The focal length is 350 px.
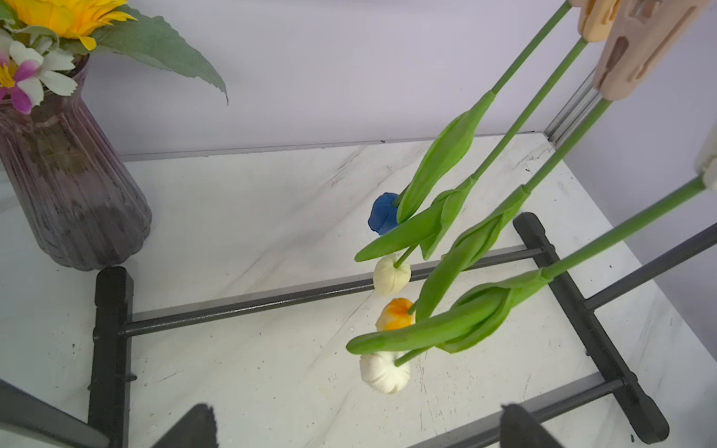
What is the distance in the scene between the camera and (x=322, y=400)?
368 mm

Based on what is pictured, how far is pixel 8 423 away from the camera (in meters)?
0.168

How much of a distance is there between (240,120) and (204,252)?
0.190 metres

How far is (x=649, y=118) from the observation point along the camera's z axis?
629 millimetres

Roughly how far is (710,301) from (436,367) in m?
0.518

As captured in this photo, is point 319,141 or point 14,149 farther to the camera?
point 319,141

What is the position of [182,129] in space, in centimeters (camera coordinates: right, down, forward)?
(-24.1, -12.1, 48.6)

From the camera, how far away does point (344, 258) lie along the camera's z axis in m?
0.467

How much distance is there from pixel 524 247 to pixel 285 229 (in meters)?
0.374

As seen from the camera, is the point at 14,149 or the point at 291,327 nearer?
the point at 14,149

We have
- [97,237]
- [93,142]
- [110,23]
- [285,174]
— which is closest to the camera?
[110,23]

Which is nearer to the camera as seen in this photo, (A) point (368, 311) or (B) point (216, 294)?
(B) point (216, 294)

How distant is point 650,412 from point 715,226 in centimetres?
22.7

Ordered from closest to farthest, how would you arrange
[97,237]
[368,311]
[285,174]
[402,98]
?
[97,237]
[368,311]
[285,174]
[402,98]

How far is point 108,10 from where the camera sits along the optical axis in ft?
0.728

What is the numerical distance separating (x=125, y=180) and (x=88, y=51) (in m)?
0.185

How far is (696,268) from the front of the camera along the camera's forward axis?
1.933 ft

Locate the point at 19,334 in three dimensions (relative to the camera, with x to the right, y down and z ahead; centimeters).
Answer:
(-31.9, 9.7, 33.4)

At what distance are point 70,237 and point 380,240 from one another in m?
0.297

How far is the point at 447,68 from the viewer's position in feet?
1.835

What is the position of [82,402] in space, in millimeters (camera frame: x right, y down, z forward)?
(-247, 150, 318)

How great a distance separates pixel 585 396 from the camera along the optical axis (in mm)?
431

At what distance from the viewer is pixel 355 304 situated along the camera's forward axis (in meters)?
0.435
